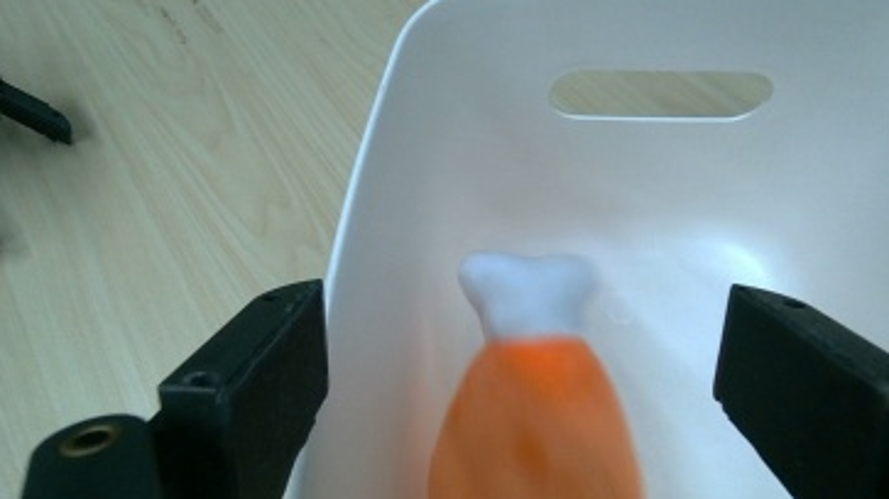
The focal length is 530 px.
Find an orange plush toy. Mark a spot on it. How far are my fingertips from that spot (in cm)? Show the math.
Where the fingertips would meet: at (511, 302), depth ≈ 11.2 cm
Orange plush toy: at (537, 485), depth ≈ 21.9 cm
Ahead = object depth − fingertip depth = 21.9 − 11.2 = 10.7 cm
Right of the fingertips ≈ 1.9 cm
Down from the fingertips ≈ 8.2 cm
Distance = √(ahead² + right² + down²) = √(10.7² + 1.9² + 8.2²) = 13.6 cm
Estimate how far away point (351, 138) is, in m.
0.338
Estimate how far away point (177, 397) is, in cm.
6.2
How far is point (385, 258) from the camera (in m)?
0.160
